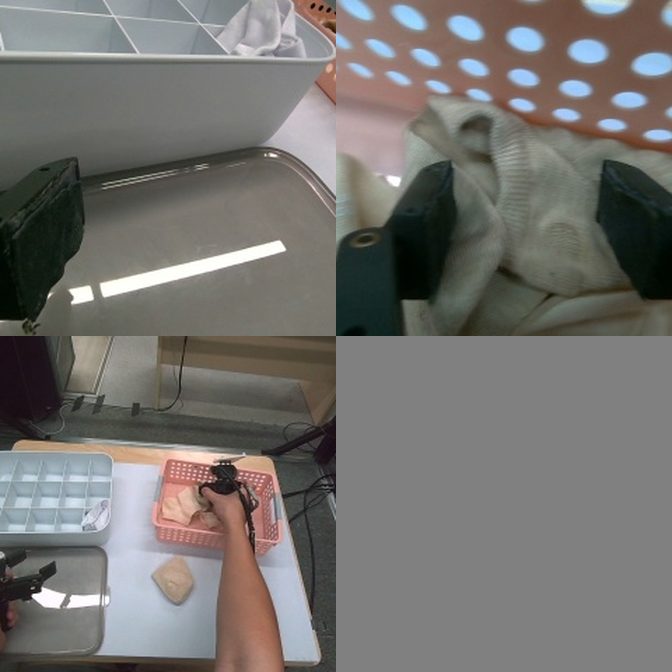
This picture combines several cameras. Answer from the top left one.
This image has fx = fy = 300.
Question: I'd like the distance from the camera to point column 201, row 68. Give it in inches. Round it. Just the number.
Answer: 5

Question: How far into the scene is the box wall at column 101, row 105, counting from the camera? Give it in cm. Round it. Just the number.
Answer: 13

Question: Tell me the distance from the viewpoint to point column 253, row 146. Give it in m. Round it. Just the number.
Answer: 0.22

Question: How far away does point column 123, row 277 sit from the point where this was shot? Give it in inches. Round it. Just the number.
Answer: 5

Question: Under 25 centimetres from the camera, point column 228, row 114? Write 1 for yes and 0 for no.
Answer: 1

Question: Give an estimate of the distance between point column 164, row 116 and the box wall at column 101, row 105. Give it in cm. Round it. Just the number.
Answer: 3

